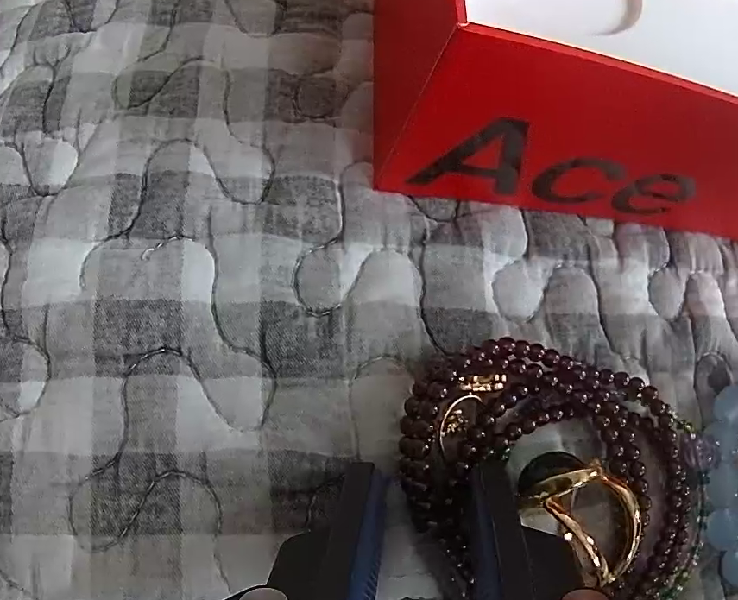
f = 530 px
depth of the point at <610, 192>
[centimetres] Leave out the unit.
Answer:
15.1
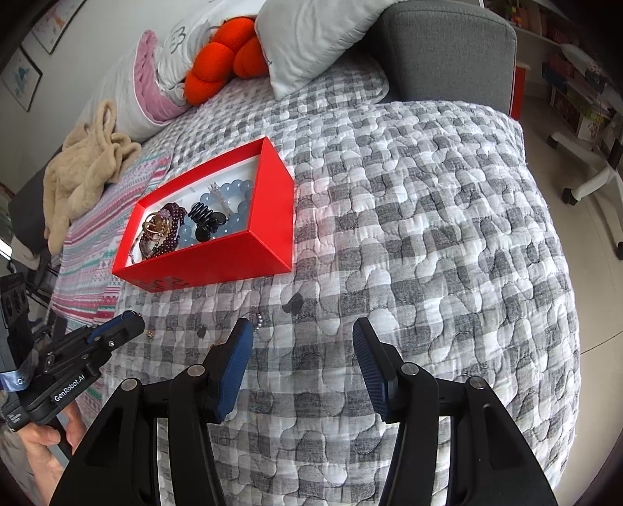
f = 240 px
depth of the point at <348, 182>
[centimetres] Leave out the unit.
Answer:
19.5
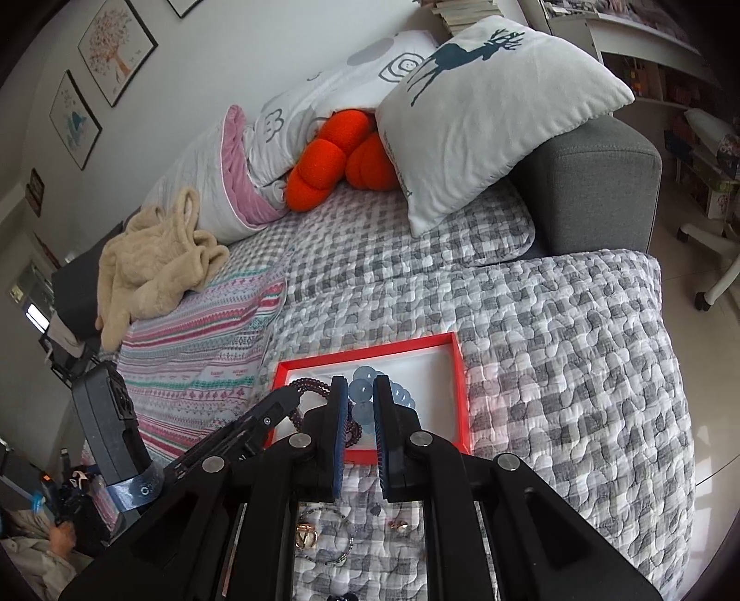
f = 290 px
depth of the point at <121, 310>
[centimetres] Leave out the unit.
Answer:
101.6
